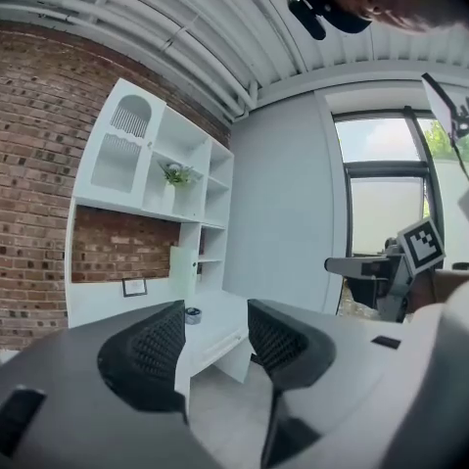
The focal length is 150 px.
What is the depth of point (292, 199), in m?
1.19
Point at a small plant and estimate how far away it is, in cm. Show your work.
Position in the image: (178, 175)
Opposite edges: (164, 175), (190, 175)
Span in the image = 190 - 164 = 26 px
Physical span ≈ 15.5 cm
Depth = focal length · physical span / span in the image = 150 · 15.5 / 26 = 89.4 cm
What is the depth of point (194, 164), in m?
1.08
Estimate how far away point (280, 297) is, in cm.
114.7
